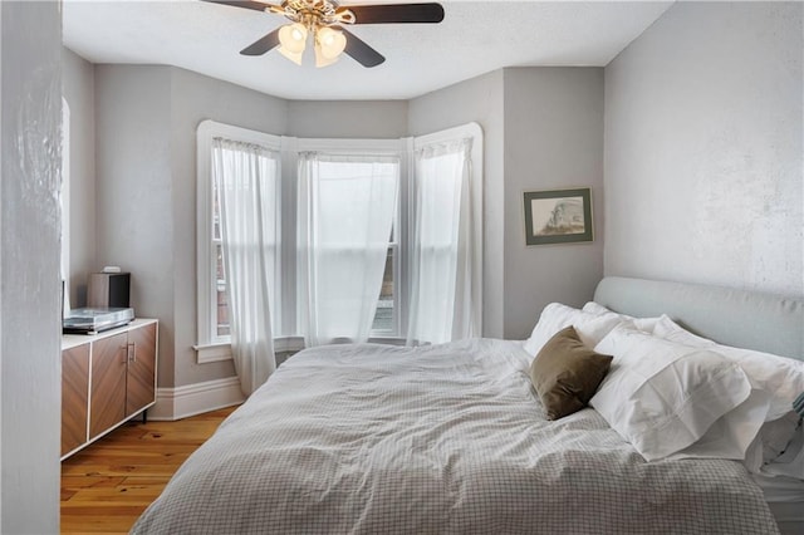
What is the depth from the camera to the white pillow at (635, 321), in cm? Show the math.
Edges: (582, 306), (654, 325)
Actual size across the line of sight ≈ 34.8 cm
Apparent size = √((654 − 582)² + (325 − 306)²) = 74 px
Focal length ≈ 460 px
Depth = focal length × actual size / apparent size = 460 × 34.8 / 74 = 216.3 cm
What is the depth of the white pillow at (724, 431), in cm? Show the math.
Edges: (678, 458), (761, 388)
Actual size across the line of sight ≈ 34.2 cm
Apparent size = √((761 − 678)² + (458 − 388)²) = 109 px
Depth = focal length × actual size / apparent size = 460 × 34.2 / 109 = 144.3 cm
